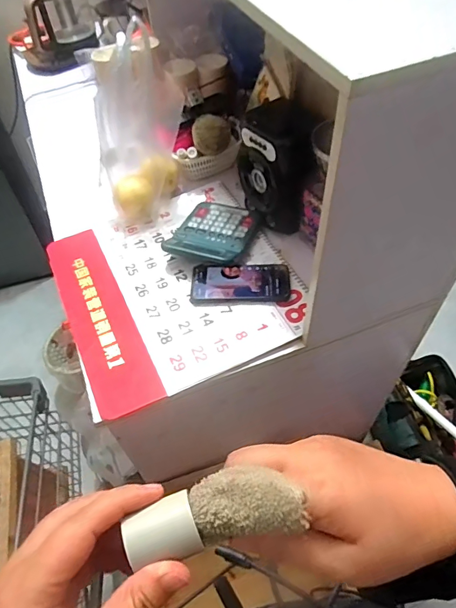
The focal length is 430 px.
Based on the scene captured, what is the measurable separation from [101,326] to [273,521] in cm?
56.1

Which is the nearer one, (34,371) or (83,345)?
(83,345)

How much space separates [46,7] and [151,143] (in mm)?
817

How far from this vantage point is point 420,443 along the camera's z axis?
1197mm

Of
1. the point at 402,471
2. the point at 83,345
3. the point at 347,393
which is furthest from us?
the point at 347,393

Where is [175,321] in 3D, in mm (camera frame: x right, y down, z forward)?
(-87, 29, 708)

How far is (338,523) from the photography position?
0.207 metres

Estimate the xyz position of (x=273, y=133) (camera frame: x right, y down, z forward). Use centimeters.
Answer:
(7.2, -27.1, 70.0)

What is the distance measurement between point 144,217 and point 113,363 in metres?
0.326

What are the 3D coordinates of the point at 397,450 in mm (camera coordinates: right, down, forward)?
(479, 415, 1211)

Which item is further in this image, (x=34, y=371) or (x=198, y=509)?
(x=34, y=371)

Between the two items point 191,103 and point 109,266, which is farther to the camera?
point 191,103

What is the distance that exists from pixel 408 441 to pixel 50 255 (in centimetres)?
105.2

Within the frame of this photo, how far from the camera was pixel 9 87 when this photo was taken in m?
1.672

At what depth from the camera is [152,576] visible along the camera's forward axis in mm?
195

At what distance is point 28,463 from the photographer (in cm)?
64.6

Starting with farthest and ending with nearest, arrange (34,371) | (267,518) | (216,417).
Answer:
(34,371) → (216,417) → (267,518)

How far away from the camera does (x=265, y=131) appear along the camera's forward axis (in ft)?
2.319

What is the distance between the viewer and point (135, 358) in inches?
26.31

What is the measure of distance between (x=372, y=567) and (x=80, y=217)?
845 mm

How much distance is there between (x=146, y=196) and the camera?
32.60 inches

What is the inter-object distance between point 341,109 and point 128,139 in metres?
0.515

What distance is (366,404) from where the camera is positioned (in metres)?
1.318
